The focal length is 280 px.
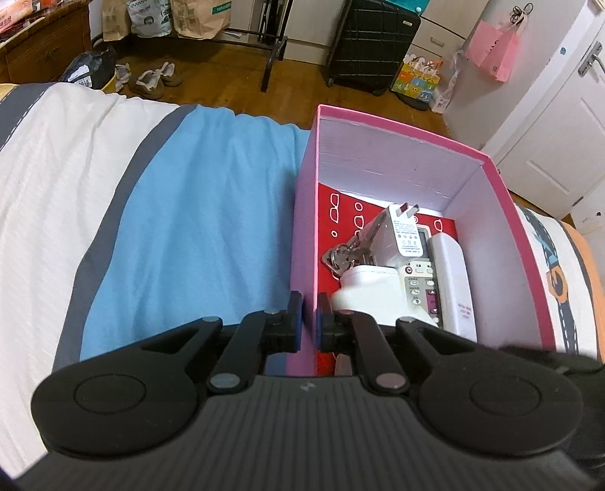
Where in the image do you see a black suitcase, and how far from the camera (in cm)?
(374, 42), 107.2 cm

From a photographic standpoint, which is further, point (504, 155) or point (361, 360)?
point (504, 155)

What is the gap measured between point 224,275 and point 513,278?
0.272 m

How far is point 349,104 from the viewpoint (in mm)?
1244

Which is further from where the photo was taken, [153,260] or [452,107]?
[452,107]

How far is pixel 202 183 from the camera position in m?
0.284

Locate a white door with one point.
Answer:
(560, 110)

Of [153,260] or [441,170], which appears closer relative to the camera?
[153,260]

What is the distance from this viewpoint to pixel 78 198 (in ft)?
0.758

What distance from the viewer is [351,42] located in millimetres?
1082

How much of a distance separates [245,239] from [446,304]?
0.652 ft

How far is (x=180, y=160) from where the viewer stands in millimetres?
292

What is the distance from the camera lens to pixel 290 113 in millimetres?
1085

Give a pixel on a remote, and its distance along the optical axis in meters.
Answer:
[422, 287], 0.252 meters

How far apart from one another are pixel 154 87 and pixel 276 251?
1.071 m

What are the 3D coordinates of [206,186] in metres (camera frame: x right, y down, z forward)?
(-0.104, -0.050, 0.282)

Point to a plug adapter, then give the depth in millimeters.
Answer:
[403, 236], 225 millimeters

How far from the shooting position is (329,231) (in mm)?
261

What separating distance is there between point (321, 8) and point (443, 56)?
0.759m

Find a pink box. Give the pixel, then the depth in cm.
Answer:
[401,130], 24.3 cm

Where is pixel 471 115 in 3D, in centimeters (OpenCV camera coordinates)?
(87.3, -62.9, 121.1)

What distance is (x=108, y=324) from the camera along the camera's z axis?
0.185m
